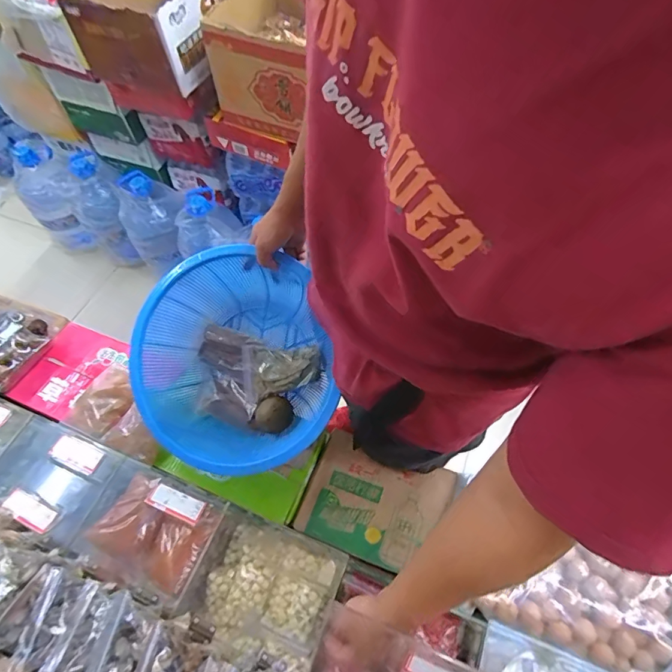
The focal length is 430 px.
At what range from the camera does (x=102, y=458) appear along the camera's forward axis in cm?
70.6

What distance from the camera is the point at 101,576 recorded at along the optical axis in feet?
2.03

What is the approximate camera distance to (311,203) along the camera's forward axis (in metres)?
0.36

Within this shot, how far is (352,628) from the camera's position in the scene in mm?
524

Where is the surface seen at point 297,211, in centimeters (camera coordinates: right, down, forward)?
(-5.4, -17.4, 60.7)

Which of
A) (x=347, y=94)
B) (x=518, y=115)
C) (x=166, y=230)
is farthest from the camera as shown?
(x=166, y=230)

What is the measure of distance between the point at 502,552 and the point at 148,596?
0.51 m

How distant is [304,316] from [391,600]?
1.508ft

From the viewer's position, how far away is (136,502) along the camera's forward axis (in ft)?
2.22

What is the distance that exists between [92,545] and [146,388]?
0.808 feet

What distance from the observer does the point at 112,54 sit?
102.2 cm

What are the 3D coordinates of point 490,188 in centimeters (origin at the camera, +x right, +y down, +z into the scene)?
(6.9, -6.6, 19.3)

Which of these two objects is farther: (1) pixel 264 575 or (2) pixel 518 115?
(1) pixel 264 575

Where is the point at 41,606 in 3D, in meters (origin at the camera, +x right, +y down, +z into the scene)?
(-0.343, 0.316, 0.499)

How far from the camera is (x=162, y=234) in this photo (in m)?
1.48

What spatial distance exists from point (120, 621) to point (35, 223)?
2.00 m

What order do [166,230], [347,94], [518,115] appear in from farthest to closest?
1. [166,230]
2. [347,94]
3. [518,115]

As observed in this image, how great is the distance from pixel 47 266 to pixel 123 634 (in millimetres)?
1731

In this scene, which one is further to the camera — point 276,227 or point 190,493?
point 190,493

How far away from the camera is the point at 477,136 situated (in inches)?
7.21

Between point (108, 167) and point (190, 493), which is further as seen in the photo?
point (108, 167)

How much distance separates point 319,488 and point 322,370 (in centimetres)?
20.6

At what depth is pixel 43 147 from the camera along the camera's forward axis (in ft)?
5.09
